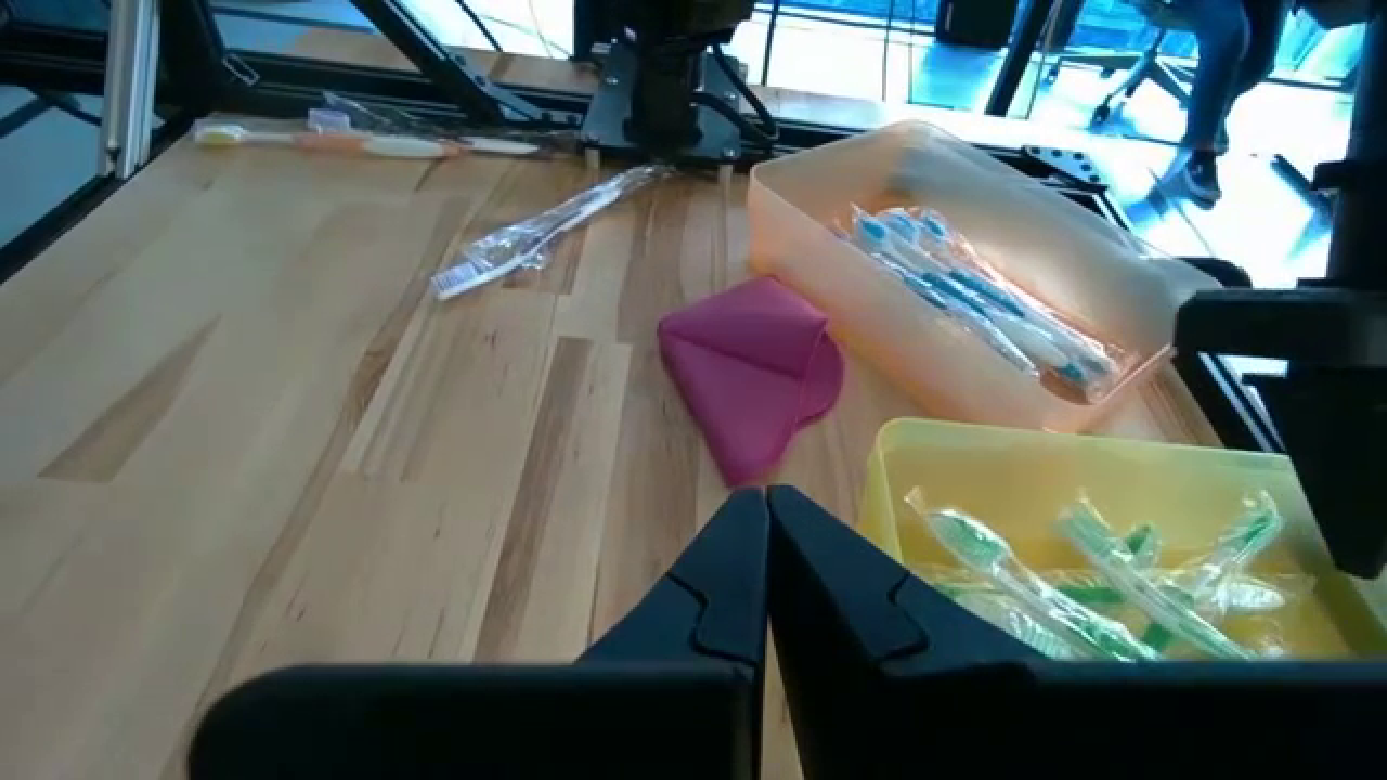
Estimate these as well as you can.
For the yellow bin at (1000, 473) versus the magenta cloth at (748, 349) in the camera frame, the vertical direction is down.
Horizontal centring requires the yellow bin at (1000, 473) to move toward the left.
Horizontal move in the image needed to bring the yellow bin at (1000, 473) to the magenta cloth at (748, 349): left.
